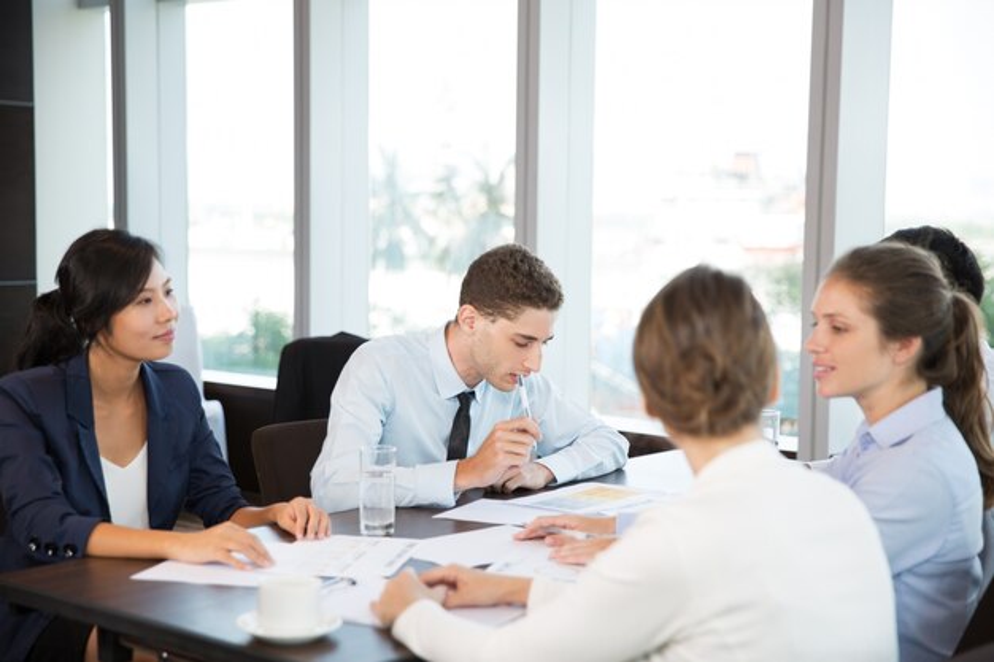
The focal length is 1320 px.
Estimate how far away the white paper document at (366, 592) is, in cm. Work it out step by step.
Edge pixels: (326, 606), (523, 608)
True span ~ 28.7 cm
Span in the image = sqrt((523 - 326)**2 + (608 - 606)**2) = 197 px
Depth = focal length * true span / span in the image = 1320 * 28.7 / 197 = 192.3 cm
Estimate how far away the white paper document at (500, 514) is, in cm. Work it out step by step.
Edge pixels: (436, 517), (551, 513)
True span ~ 22.6 cm
Span in the image = sqrt((551 - 436)**2 + (517 - 513)**2) = 115 px
Depth = focal length * true span / span in the image = 1320 * 22.6 / 115 = 259.4 cm
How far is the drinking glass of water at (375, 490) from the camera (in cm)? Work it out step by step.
Edge pixels: (377, 444), (376, 535)
True span ~ 16.5 cm
Span in the image = sqrt((377 - 376)**2 + (535 - 444)**2) = 91 px
Depth = focal length * true span / span in the image = 1320 * 16.5 / 91 = 239.3 cm
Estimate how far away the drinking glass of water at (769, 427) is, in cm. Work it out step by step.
Edge pixels: (776, 409), (774, 445)
True span ~ 7.9 cm
Span in the image = sqrt((776 - 774)**2 + (445 - 409)**2) = 36 px
Depth = focal length * true span / span in the image = 1320 * 7.9 / 36 = 289.7 cm
